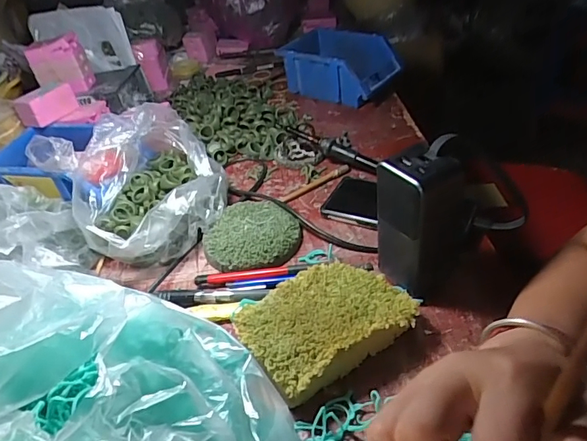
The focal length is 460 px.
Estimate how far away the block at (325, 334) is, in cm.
38.9
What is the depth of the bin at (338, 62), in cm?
76.6
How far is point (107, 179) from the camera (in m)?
0.49
